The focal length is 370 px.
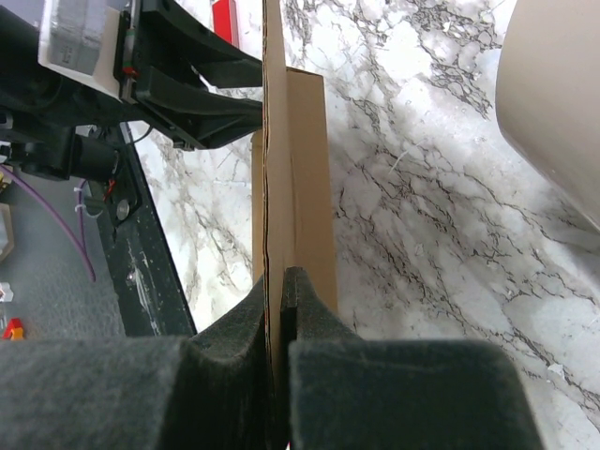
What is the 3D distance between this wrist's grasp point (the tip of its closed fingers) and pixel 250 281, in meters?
0.26

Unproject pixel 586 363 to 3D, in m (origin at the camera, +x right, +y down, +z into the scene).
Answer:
(0.187, 0.090, 0.239)

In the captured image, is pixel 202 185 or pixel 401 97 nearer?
pixel 401 97

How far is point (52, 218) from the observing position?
2.227ft

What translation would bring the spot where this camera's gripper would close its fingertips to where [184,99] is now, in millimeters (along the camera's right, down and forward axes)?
(-76, -108, 110)

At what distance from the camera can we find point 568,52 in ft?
0.31

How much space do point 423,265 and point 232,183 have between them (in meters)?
0.24

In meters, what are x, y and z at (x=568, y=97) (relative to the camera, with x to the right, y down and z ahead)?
(0.074, -0.036, 0.101)

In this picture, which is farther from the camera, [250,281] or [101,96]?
[250,281]

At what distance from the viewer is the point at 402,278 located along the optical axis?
0.31 m

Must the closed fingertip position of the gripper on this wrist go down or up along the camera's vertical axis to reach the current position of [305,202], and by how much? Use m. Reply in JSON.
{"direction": "up", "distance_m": 0.034}

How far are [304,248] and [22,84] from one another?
0.22 meters

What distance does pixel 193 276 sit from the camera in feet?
1.49

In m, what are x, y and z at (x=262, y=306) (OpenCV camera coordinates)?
(-0.011, 0.021, 0.100)

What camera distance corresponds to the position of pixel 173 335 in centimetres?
46.3

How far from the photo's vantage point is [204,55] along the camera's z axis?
284mm

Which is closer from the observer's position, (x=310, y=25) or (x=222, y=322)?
(x=222, y=322)

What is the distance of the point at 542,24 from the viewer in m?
0.10

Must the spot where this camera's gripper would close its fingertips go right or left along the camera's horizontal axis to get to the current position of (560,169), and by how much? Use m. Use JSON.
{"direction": "right", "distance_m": 0.099}

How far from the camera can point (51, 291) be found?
0.65 meters

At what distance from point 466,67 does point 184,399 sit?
0.34 metres

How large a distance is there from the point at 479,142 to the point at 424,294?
0.13 metres

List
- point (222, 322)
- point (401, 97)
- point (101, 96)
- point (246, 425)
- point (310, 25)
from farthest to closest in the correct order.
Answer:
point (310, 25), point (401, 97), point (101, 96), point (222, 322), point (246, 425)

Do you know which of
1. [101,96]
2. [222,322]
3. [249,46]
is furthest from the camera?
[249,46]

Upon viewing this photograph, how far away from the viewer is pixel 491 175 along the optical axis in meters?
0.28

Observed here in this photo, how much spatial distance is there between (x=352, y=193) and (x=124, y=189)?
1.216 ft

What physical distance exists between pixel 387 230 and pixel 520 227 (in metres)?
0.10
